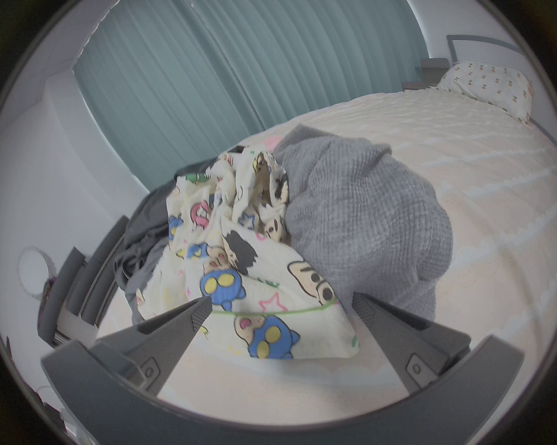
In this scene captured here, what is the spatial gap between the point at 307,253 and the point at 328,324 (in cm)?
5.9

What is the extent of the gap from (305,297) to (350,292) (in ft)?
0.111

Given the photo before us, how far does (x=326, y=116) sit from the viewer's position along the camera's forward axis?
1.808 feet

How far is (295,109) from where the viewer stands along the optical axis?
39.87 inches

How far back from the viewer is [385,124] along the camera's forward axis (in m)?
0.286

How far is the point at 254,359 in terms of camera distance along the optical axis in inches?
3.73

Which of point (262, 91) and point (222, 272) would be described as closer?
point (222, 272)

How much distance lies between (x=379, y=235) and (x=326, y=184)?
0.042m

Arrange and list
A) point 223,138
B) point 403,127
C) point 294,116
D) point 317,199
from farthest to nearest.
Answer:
point 223,138, point 294,116, point 403,127, point 317,199

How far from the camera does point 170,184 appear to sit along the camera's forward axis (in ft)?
0.978

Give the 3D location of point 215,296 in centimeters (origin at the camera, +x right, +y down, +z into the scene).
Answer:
(-5.4, 6.2, 11.3)

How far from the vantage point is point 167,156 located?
130.8 centimetres

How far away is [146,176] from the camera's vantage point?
142.1 cm

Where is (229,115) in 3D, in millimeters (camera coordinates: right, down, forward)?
(-411, -894, 1049)

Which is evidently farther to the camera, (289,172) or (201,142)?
(201,142)

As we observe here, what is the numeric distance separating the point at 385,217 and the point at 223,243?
0.431 feet

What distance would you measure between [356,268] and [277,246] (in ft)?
0.179

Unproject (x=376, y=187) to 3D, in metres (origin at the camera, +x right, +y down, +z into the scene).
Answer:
(0.057, -0.021, 0.077)

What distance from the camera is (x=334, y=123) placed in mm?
420

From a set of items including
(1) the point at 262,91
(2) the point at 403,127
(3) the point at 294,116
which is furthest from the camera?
(3) the point at 294,116

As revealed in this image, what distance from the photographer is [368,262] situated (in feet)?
0.229

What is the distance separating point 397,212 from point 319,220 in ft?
0.144

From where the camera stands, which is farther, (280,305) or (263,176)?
(263,176)
